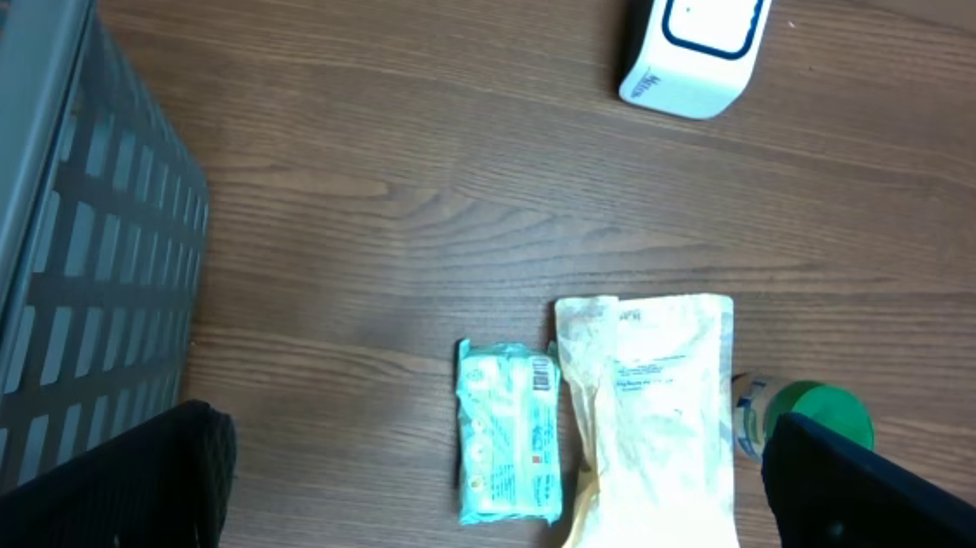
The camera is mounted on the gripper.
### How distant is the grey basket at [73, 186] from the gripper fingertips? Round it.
17 cm

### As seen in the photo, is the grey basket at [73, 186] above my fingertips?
yes

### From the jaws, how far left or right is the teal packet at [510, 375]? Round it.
1 cm right

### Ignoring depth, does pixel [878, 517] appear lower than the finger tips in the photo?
yes

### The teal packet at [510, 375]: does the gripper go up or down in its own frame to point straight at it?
down

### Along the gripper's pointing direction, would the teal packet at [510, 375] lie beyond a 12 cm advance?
yes

